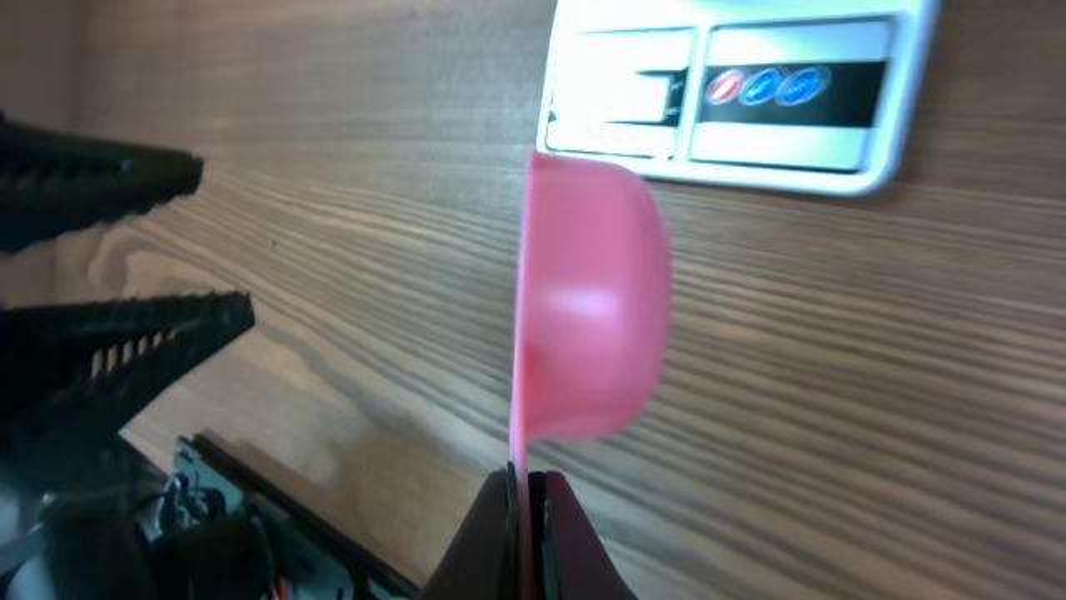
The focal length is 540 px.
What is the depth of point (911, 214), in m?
0.203
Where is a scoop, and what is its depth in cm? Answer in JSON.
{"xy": [575, 357], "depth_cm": 9.7}
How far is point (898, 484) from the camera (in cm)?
20.2
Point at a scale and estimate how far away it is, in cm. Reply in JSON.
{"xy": [730, 92], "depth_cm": 22.1}
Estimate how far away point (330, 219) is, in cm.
38.5
